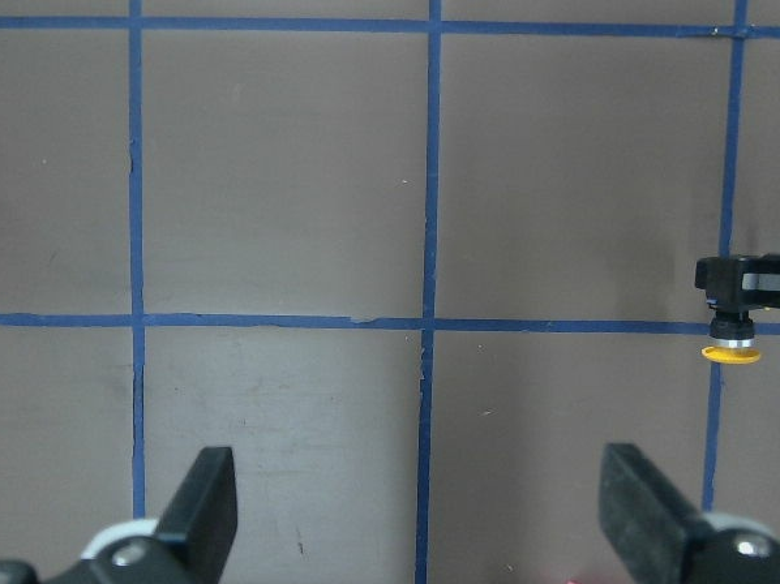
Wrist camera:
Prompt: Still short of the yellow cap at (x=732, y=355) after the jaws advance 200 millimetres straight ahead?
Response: yes

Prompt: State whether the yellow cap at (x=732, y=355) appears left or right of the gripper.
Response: right

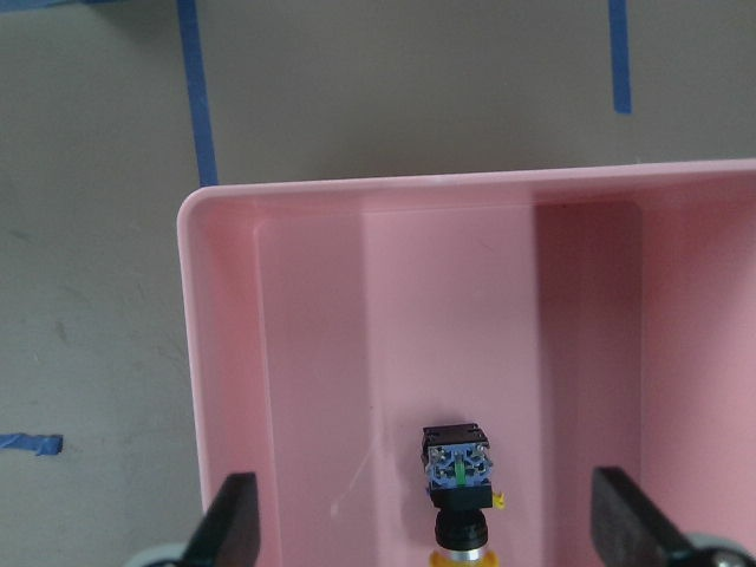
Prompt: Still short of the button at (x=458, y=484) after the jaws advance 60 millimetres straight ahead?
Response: yes

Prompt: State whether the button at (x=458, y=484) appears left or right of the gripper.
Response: right

